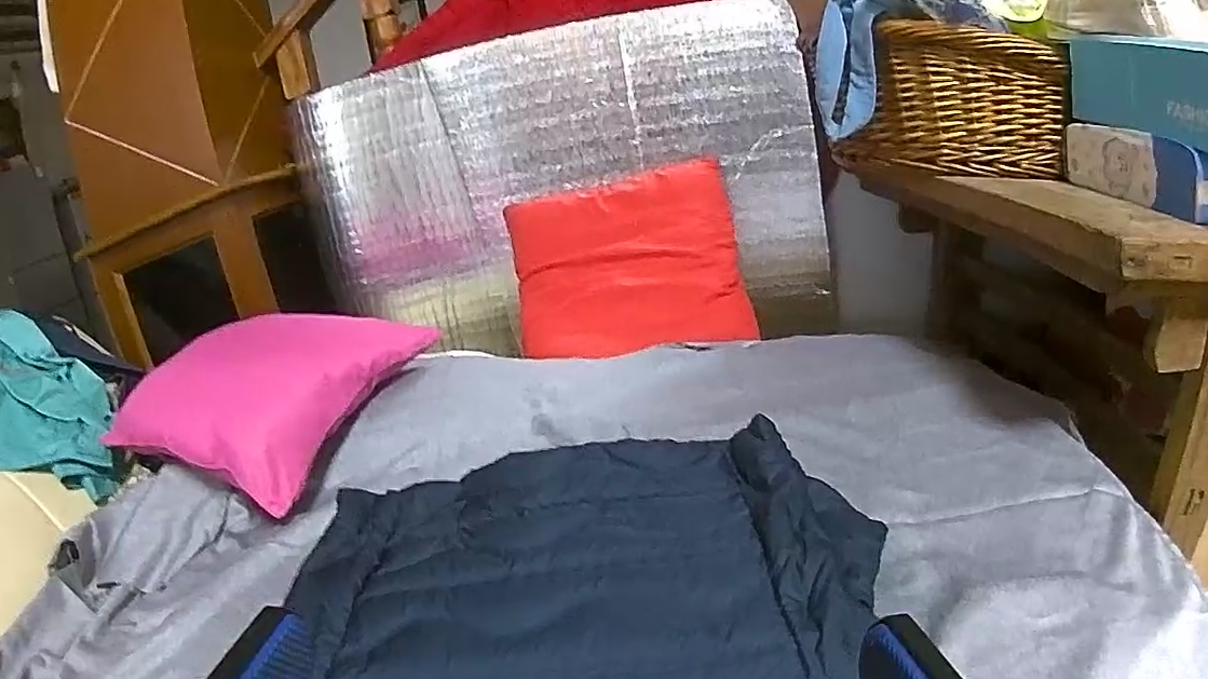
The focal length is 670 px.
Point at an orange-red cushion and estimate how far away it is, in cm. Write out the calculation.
Position in the image: (629, 261)
Opposite edges: (516, 277), (738, 248)
Span in the image = sqrt((738 - 516)^2 + (277 - 248)^2) = 224 px
Physical span: about 39.6 cm
Depth = focal length * physical span / span in the image = 670 * 39.6 / 224 = 118.4 cm
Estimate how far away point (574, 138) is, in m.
1.15
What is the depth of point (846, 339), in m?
0.94
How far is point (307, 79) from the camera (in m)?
1.17
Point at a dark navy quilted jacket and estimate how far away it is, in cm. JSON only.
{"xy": [569, 597], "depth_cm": 45.5}
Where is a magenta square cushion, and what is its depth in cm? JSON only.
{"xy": [268, 402], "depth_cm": 78.7}
